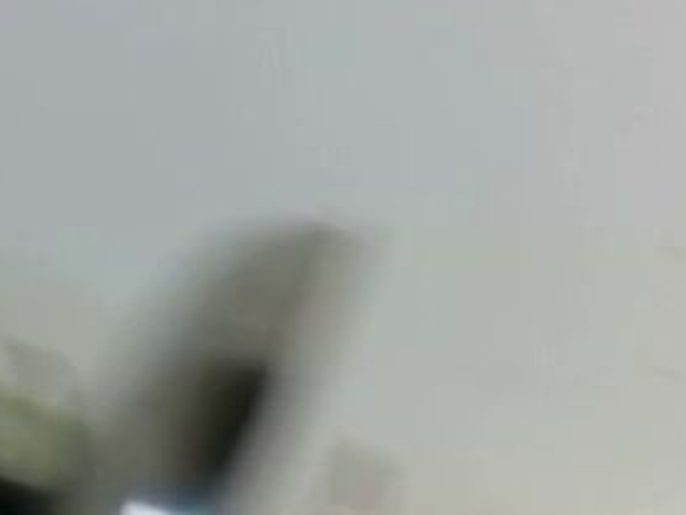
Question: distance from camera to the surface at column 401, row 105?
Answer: 53.8 cm, roughly.

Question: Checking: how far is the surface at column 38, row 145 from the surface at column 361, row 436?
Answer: About 17.9 cm, straight-line.

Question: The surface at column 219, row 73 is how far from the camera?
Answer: 56.8 cm.

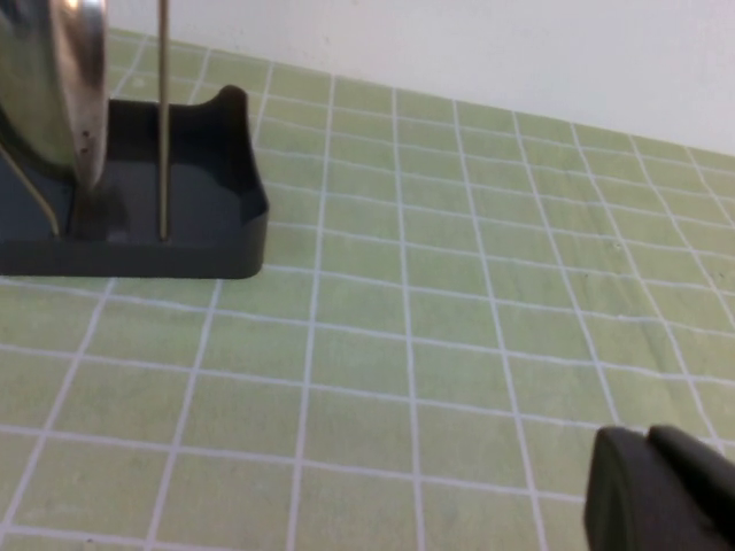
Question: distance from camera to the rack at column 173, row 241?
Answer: 33.3 cm, roughly.

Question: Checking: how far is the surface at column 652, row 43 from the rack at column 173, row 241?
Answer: About 40.0 cm, straight-line.

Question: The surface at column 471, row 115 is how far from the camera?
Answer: 54.9 cm.

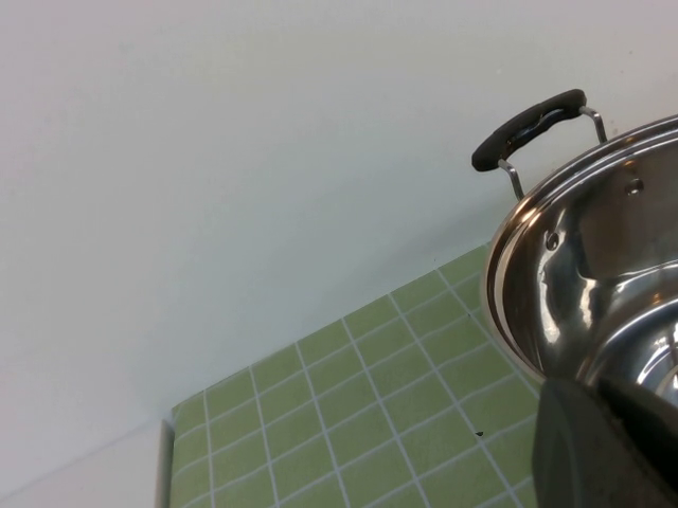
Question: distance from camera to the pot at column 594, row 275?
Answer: 40.9 cm, roughly.

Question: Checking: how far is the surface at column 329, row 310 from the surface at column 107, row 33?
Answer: About 30.3 cm, straight-line.

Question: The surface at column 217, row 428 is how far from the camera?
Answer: 57.1 cm.

